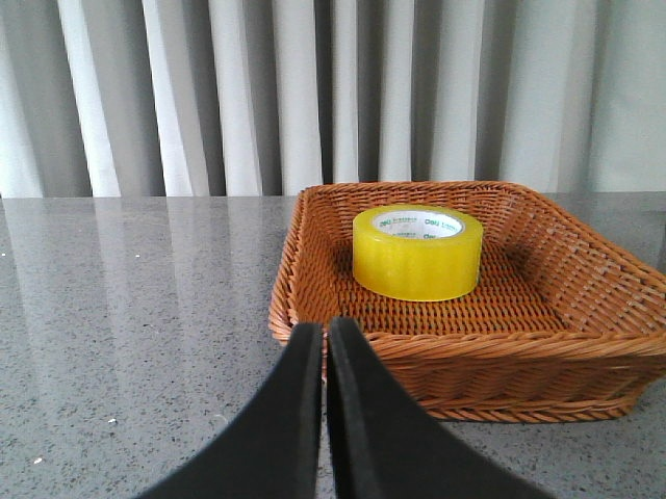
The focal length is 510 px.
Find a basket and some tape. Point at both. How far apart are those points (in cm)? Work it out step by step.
Basket: pixel (447, 355), depth ≈ 25.5 cm
Tape: pixel (416, 253), depth ≈ 39.7 cm
Offset across the image ≈ 4.4 cm
Depth offset = 39.7 − 25.5 = 14.2 cm
Straight-line distance = √(offset across the image² + depth offset²) = √(4.4² + 14.2²) = 14.9 cm
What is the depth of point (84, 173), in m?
0.81
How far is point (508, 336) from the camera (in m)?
0.26
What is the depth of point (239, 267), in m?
0.52
